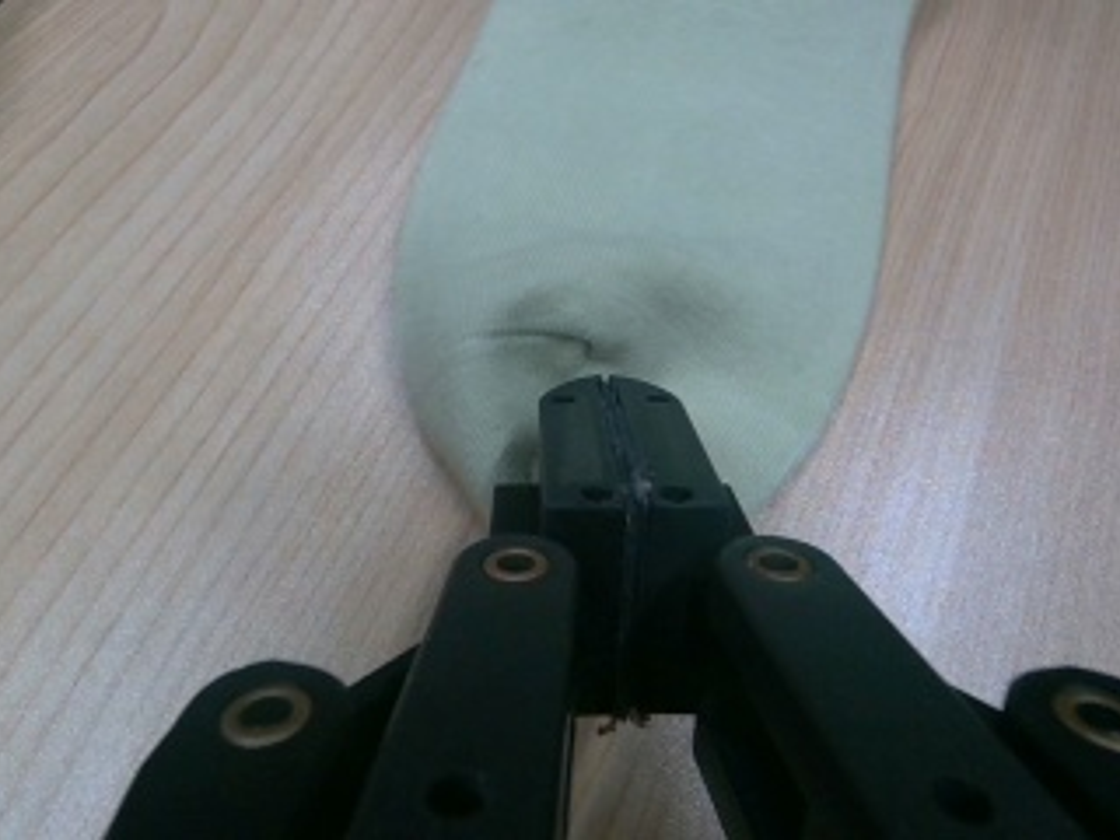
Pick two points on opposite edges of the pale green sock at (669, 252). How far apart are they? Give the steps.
Actual size ≈ 8.0 cm
Opposite edges: (400, 249), (876, 256)
Size in the image = √((876 − 400)² + (256 − 249)²) = 476 px
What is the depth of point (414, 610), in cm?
10.4
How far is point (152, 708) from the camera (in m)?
0.099
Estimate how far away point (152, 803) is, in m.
0.049
